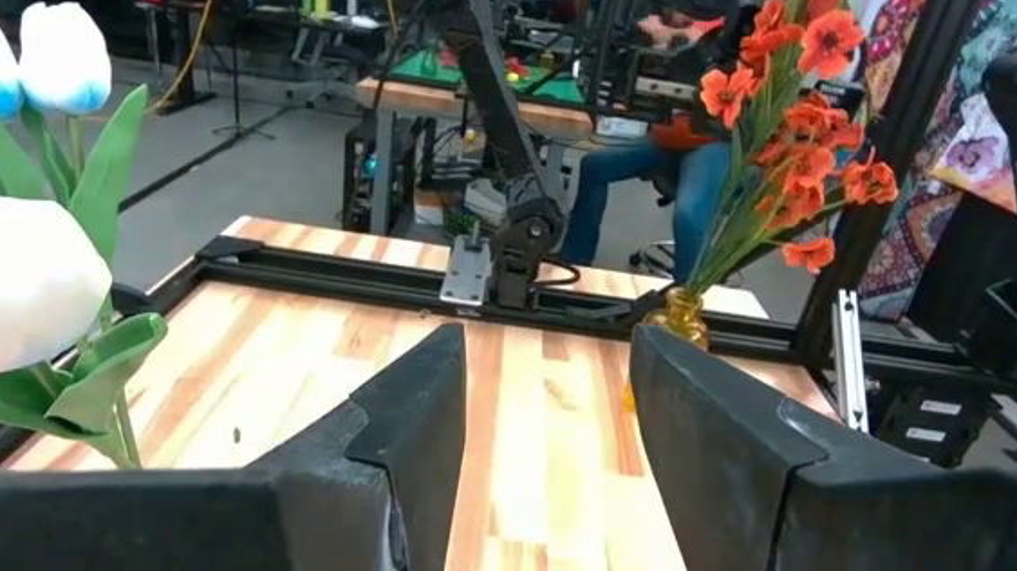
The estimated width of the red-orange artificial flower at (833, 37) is 1.4 in.
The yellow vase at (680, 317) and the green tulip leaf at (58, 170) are 18.7 in apart.
